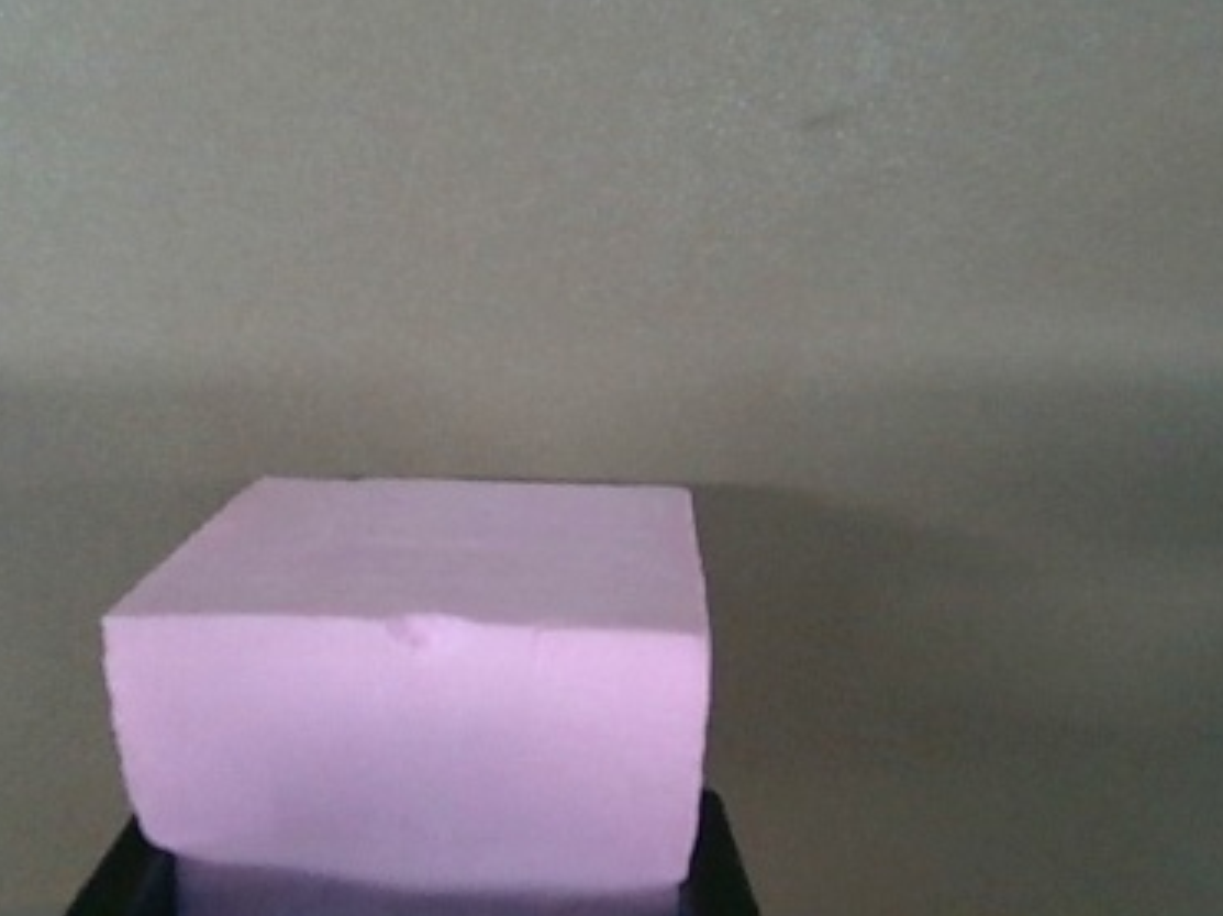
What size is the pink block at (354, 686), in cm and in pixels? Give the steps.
Real size ≈ 6.0 cm
Opposite edges: (110, 686), (707, 686)
Apparent size = 707 − 110 = 597 px
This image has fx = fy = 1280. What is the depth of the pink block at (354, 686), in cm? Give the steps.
Depth = focal length × real size ÷ apparent size = 1280 × 6.0 ÷ 597 = 12.9 cm
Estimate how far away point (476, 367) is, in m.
0.202
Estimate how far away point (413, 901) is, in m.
0.132
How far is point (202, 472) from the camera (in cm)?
20.3
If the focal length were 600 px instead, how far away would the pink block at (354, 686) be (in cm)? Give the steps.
Depth = focal length × real size ÷ apparent size = 600 × 6.0 ÷ 597 = 6.0 cm
